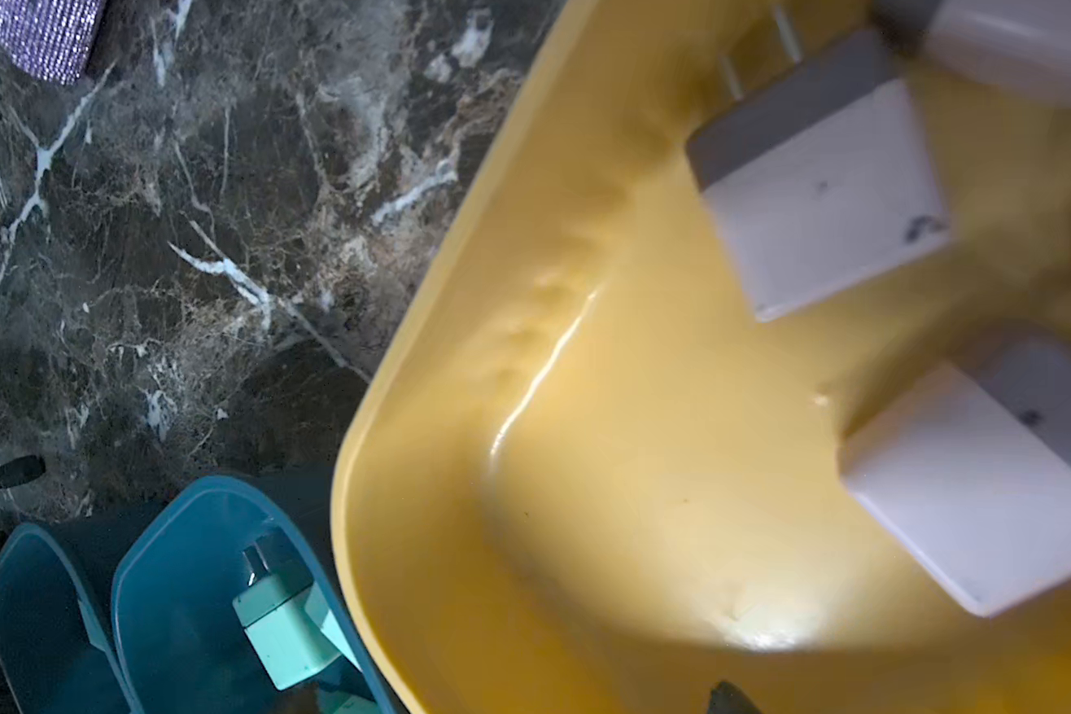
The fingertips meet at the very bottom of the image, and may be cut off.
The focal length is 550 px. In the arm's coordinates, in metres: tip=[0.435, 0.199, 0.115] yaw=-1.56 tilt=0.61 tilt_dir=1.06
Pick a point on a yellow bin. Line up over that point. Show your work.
Yellow bin: at (614, 450)
Where the gripper would land: (660, 519)
Offset right in the image ≈ -0.016 m
Offset up in the image ≈ 0.019 m
Image right, in the arm's axes = (cos(yaw), sin(yaw)) = (cos(-1.56), sin(-1.56)) = (0.011, -1.000)
Image up, in the arm's axes = (-sin(yaw), cos(yaw)) = (1.000, 0.011)
Move = offset right · image right + offset up · image up = -0.016 · (0.011, -1.000) + 0.019 · (1.000, 0.011) = (0.019, 0.016) m
Goal = tip + move = (0.435, 0.199) + (0.019, 0.016) = (0.454, 0.215) m
Length of the move = √(0.019² + 0.016²) = 0.025 m
Lined up before moving (within 0.02 m)? 0.025 ≥ 0.02, so no
